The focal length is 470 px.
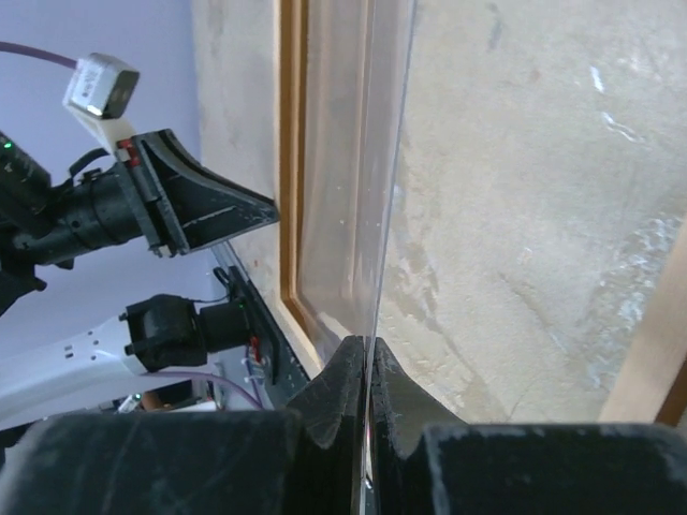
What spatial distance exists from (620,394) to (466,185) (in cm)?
11.1

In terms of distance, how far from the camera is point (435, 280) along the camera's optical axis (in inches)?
9.96

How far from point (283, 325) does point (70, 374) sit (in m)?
0.242

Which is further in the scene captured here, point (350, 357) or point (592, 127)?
point (592, 127)

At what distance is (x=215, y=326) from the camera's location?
600mm

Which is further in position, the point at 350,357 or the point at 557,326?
the point at 557,326

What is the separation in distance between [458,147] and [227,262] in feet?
1.860

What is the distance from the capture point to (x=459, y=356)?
244 millimetres

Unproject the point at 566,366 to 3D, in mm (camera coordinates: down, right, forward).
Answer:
(44, 90, 181)

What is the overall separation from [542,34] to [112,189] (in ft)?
1.100

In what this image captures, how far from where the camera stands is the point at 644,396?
144mm

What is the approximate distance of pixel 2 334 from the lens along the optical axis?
0.814 meters

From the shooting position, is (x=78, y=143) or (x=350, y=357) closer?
(x=350, y=357)

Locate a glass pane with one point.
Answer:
[354,172]

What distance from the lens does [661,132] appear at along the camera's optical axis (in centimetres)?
13.5

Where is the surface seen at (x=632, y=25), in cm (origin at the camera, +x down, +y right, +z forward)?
(-7.2, 8.9, 13.8)

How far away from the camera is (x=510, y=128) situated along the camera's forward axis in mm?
188

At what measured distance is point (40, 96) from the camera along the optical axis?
67.3 centimetres
